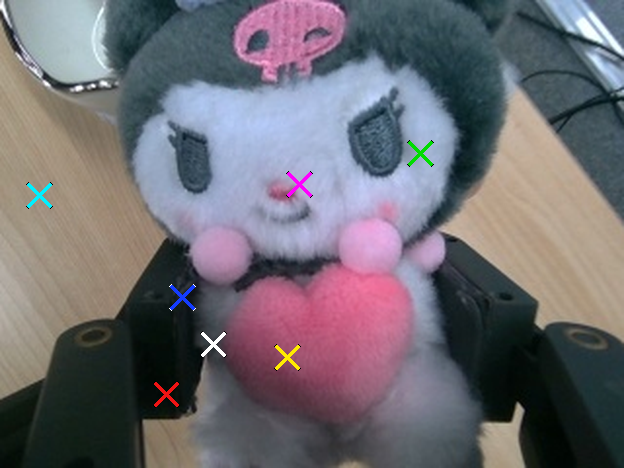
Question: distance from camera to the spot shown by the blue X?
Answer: 7.4 centimeters.

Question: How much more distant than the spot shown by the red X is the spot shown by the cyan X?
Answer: 20.9 centimeters.

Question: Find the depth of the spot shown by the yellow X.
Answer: 7.0 centimeters.

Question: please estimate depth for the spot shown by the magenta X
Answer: 7.2 centimeters.

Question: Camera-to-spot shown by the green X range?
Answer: 7.2 centimeters.

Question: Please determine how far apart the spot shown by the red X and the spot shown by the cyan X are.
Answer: 27.3 centimeters.

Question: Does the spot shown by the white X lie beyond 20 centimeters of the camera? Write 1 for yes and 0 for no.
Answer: 0

